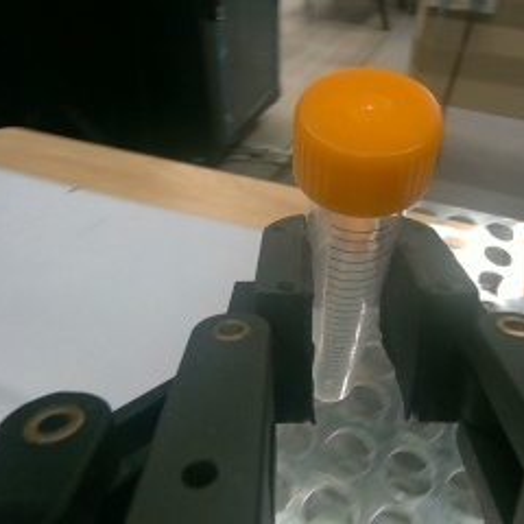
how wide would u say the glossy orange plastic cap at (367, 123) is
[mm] 17 mm
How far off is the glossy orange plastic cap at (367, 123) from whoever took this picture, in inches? 2 in
